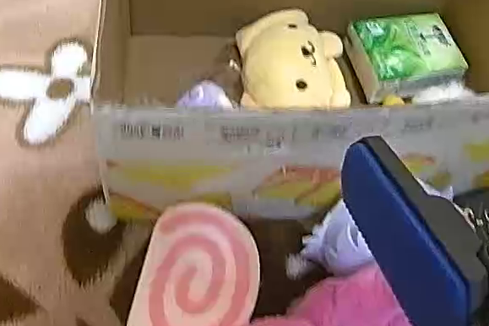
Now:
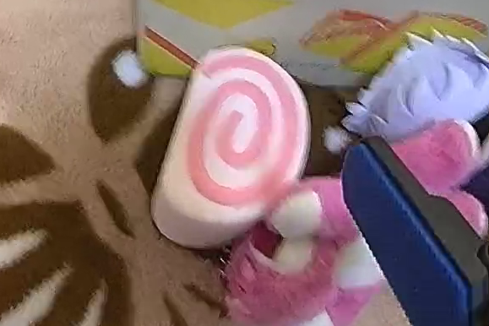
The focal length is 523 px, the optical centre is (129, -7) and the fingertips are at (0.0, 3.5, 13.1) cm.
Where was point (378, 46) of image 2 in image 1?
[328, 185]
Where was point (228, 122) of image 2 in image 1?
[184, 275]
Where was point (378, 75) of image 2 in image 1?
[330, 212]
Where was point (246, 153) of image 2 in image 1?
[201, 301]
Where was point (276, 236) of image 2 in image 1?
out of view
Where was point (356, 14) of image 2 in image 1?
[301, 168]
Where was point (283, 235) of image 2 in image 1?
out of view
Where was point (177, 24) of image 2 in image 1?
[135, 187]
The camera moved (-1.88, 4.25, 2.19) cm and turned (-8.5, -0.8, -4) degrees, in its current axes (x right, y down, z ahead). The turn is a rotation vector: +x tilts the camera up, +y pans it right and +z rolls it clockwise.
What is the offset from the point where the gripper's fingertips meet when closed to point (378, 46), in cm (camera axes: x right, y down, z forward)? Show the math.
In image 1: (328, 185)
Lens distortion: too large to triangulate
Depth by eye ≈ 21.9 cm
Right of the camera ≈ 11.4 cm
Down from the camera ≈ 2.4 cm
Offset = (right, down, depth) - fingertips = (11.4, 2.4, 21.9) - (0.0, 3.5, 13.1) = (11.4, -1.1, 8.8) cm
If I closed now, would that point be between the fingertips? no
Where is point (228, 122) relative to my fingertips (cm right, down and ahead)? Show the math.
In image 1: (184, 275)
Lens distortion: too large to triangulate
Depth by eye ≈ 19.8 cm
Right of the camera ≈ 3.9 cm
Down from the camera ≈ 5.0 cm
Offset = (right, down, depth) - fingertips = (3.9, 5.0, 19.8) - (0.0, 3.5, 13.1) = (3.9, 1.5, 6.7) cm
If I closed now, would that point be between the fingertips? no
